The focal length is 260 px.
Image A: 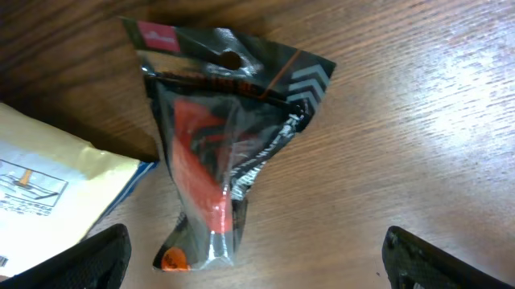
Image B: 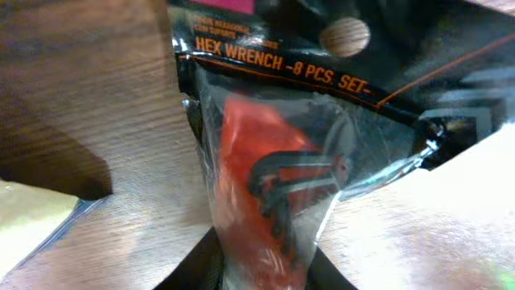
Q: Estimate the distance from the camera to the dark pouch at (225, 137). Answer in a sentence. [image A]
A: From the lens, the dark pouch at (225, 137) is about 4.5 inches away.
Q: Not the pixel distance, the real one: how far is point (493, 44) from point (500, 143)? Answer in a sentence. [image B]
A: In the real scene, point (493, 44) and point (500, 143) are separated by 1.7 inches, point to point.
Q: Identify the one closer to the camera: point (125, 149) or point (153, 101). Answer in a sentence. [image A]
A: Of point (125, 149) and point (153, 101), the camera is closer to point (153, 101).
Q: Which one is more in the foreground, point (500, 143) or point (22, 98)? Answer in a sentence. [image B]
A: Comparing point (500, 143) and point (22, 98), the smaller distance from the camera belongs to point (22, 98).
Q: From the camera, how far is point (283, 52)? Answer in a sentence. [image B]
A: The distance between the lens and point (283, 52) is 3.0 inches.
